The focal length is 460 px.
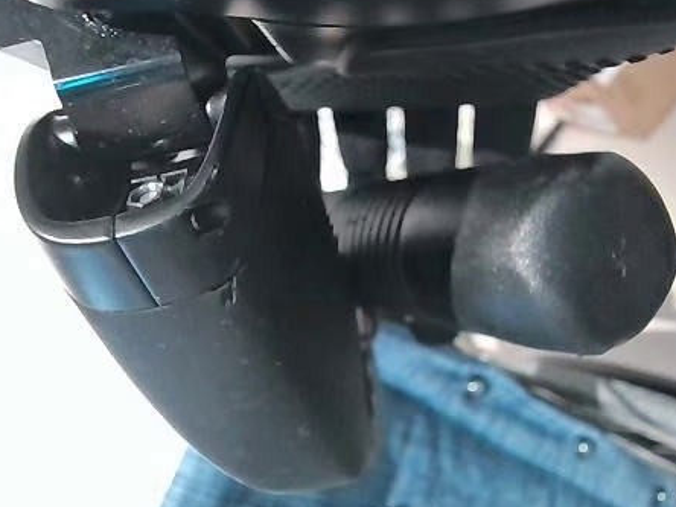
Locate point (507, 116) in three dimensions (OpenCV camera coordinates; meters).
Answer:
(0.043, -0.034, 0.113)

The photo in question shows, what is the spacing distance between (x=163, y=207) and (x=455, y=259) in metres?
0.050

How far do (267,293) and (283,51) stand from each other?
35mm

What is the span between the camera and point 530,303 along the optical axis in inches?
2.96

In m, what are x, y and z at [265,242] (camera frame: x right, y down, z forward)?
(-0.010, -0.001, 0.064)

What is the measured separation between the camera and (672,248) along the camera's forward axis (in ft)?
0.282

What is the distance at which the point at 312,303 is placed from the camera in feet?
0.239

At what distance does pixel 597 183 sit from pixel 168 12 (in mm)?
71

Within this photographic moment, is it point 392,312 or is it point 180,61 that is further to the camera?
point 392,312

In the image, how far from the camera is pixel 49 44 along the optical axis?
0.202 feet

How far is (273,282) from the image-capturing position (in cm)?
6.6

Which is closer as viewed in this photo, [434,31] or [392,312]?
[434,31]

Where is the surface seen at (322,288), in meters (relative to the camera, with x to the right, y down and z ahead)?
(-0.003, 0.006, 0.075)

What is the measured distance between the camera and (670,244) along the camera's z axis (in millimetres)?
86

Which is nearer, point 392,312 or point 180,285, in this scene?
point 180,285

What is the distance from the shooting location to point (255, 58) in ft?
0.233

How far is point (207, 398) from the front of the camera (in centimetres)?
7.0

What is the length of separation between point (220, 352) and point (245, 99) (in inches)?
1.38

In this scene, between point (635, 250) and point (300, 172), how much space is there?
62mm

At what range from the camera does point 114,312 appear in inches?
2.50

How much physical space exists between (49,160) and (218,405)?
0.138ft
